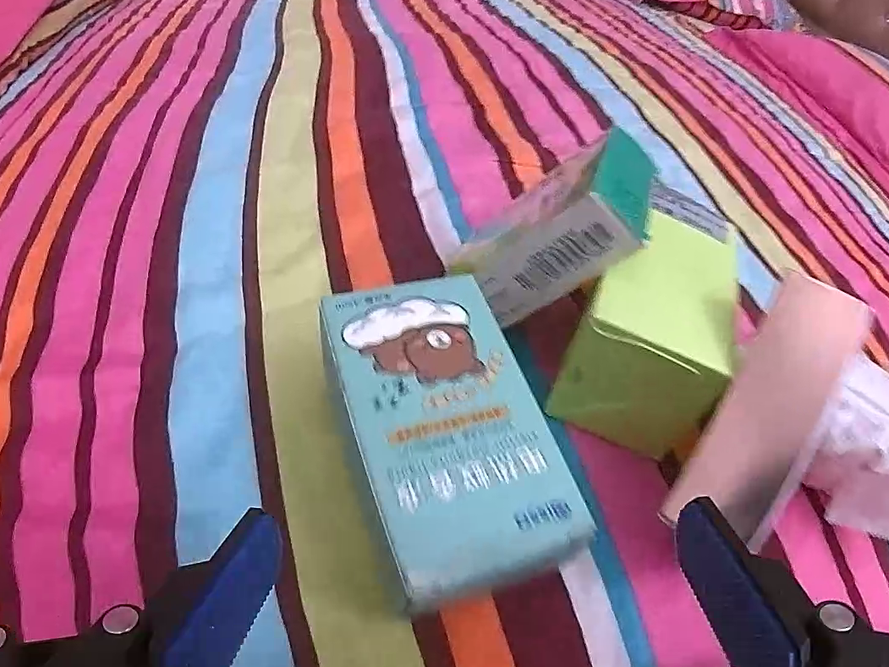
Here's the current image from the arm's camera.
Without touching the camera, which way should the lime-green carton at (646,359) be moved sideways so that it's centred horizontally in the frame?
left
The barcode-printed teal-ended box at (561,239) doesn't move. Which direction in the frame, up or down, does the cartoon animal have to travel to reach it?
up
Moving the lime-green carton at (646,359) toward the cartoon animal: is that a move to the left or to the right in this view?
left
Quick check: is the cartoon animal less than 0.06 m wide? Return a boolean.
true
